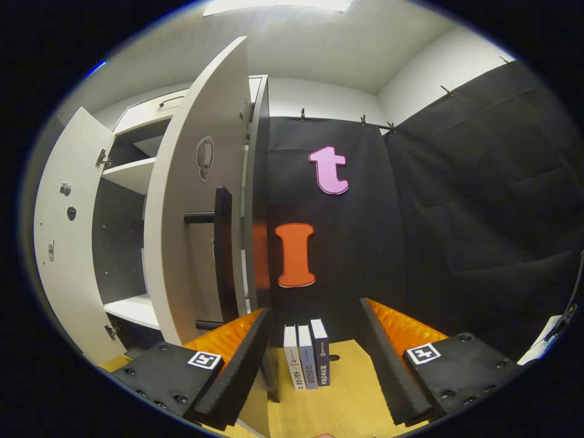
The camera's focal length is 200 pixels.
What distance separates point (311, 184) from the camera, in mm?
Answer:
924 millimeters
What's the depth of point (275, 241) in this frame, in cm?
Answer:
85.2 centimeters
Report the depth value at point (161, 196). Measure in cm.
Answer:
10.8 centimeters
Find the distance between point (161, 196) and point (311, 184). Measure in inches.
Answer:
33.6 inches
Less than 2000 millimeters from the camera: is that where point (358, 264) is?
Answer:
yes
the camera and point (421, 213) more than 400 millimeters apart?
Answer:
yes
